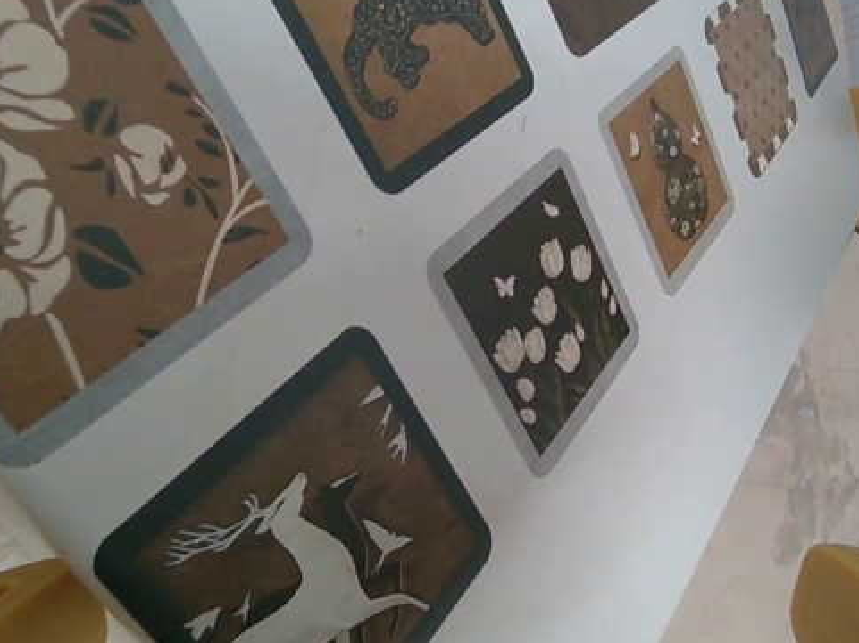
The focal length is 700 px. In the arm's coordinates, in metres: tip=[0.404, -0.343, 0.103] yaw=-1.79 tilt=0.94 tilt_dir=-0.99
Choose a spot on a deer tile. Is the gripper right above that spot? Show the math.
Deer tile: pixel (299, 556)
Where the gripper would land: (439, 581)
Error right in the picture ≈ -0.024 m
Error up in the picture ≈ 0.006 m
Picture right, in the arm's axes = (cos(yaw), sin(yaw)) = (cos(-1.79), sin(-1.79)) = (-0.217, -0.976)
Picture up, in the arm's axes = (-sin(yaw), cos(yaw)) = (0.976, -0.217)
Move = error right * picture right + error up * picture up = -0.024 * (-0.217, -0.976) + 0.006 * (0.976, -0.217) = (0.011, 0.022) m
Goal = tip + move = (0.404, -0.343) + (0.011, 0.022) = (0.415, -0.321) m
Length of the move = sqrt(0.011^2 + 0.022^2) = 0.025 m
Lined up (within 0.02 m)? 0.025 >= 0.02, so no
